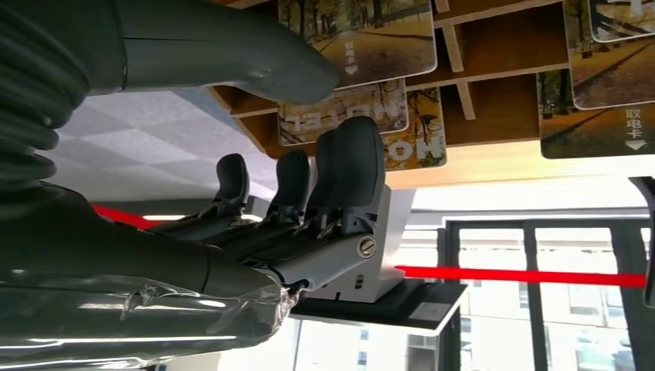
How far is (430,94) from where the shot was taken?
0.15m

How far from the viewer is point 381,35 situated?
0.399 feet

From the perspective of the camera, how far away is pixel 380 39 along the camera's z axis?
12.1 centimetres

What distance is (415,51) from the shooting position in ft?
0.38

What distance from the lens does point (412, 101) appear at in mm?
151
